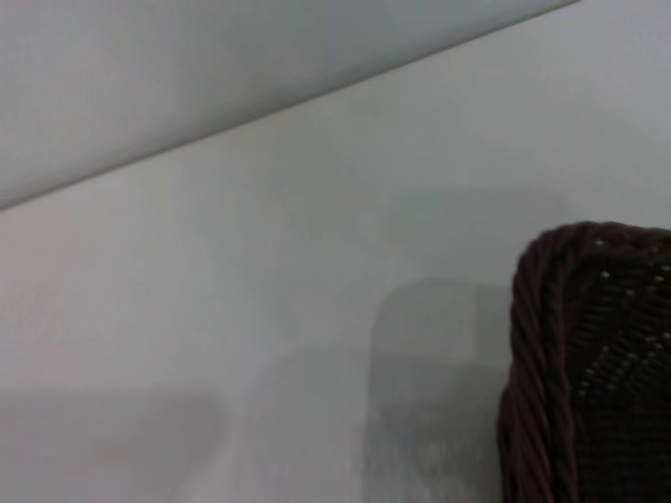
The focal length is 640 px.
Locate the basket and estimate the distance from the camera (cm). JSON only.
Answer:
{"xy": [586, 366], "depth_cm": 26.9}

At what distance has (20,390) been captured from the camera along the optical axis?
0.28 m

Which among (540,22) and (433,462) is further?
(540,22)

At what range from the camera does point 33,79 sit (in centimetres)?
28.6

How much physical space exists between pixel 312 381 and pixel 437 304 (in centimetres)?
7.1

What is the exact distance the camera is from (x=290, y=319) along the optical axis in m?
0.30

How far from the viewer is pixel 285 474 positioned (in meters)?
0.26

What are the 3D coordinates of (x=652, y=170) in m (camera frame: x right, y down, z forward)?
(0.171, -0.044, 0.341)

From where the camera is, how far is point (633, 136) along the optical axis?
0.35 metres

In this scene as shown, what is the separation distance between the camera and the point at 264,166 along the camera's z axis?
355 mm

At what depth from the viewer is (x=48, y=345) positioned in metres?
0.29

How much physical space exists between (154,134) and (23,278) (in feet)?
0.33

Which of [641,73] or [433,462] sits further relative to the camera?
[641,73]

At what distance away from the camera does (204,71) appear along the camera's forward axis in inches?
12.97

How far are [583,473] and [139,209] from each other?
243 millimetres

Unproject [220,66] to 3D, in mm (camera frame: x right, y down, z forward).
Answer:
(-56, -97, 331)

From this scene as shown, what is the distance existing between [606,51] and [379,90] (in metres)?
0.14
